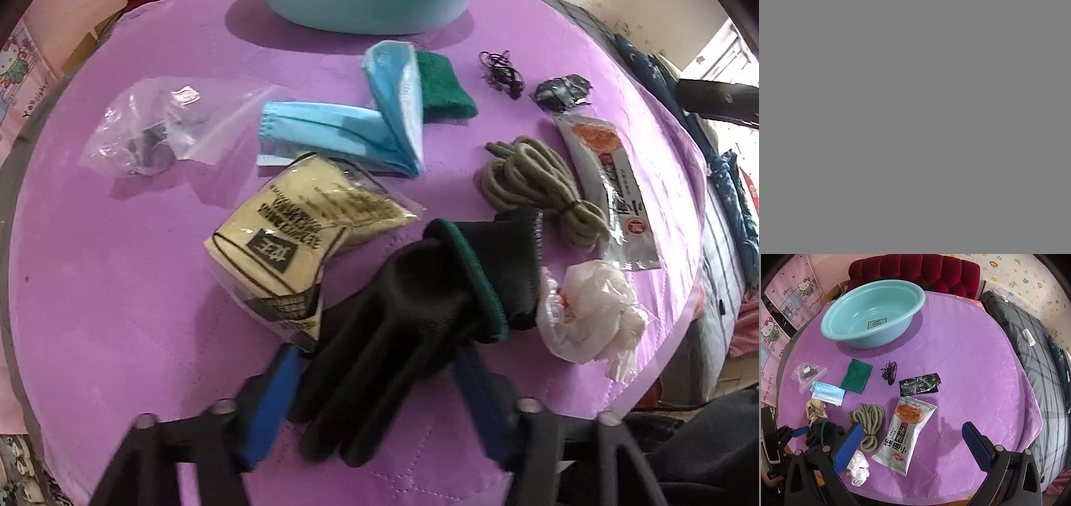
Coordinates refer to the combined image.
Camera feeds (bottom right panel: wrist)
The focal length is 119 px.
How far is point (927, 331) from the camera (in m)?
0.290
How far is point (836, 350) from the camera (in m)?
0.281
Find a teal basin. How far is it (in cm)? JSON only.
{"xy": [875, 312], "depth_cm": 32.0}
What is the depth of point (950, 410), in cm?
22.2
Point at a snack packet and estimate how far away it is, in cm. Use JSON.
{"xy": [906, 434], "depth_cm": 19.3}
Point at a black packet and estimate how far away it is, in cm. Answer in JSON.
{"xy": [920, 384], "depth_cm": 22.1}
